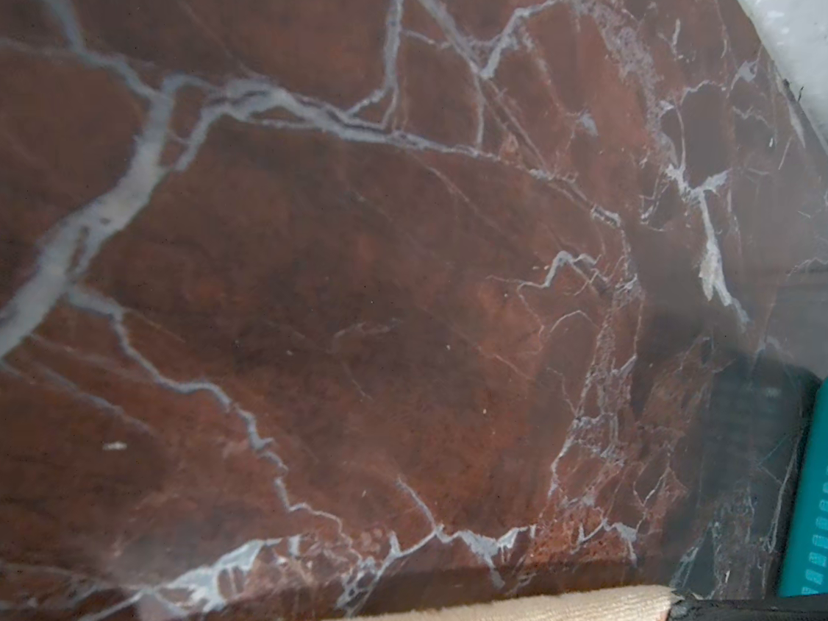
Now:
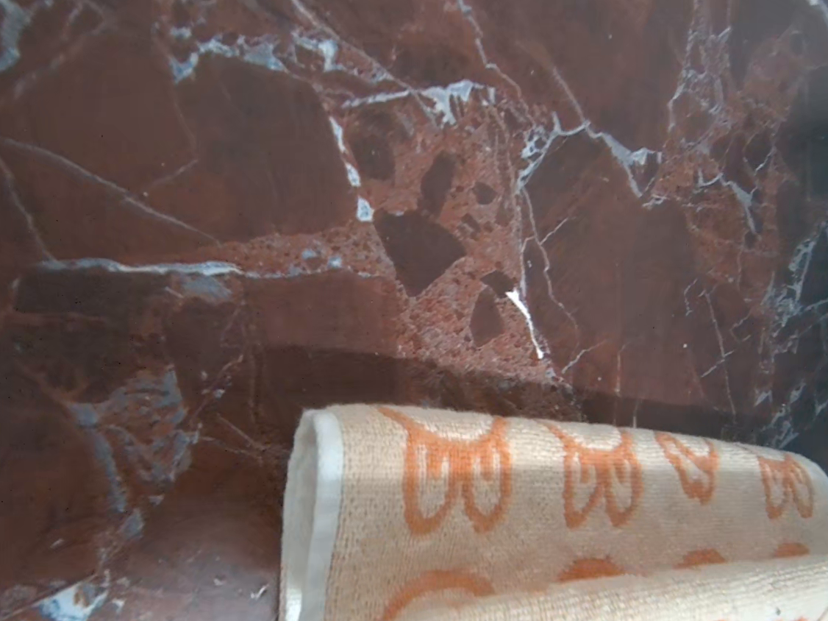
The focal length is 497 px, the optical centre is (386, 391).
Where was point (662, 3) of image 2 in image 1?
[557, 351]
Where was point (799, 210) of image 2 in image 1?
[687, 520]
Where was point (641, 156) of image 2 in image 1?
[509, 538]
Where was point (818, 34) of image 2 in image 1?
[728, 334]
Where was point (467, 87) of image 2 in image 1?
[252, 550]
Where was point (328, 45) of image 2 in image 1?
out of view
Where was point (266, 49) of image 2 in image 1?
out of view
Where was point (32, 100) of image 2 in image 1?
out of view
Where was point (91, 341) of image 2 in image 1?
out of view
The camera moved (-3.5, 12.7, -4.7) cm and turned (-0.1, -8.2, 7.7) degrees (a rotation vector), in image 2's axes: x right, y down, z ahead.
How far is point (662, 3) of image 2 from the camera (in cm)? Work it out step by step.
Same point in image 1: (557, 351)
Lens distortion: small, but non-square pixels can throw off triangulation
Depth: about 20.3 cm
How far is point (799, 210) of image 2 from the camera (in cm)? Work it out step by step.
Same point in image 1: (687, 520)
Lens distortion: small, but non-square pixels can throw off triangulation
Depth: about 26.5 cm
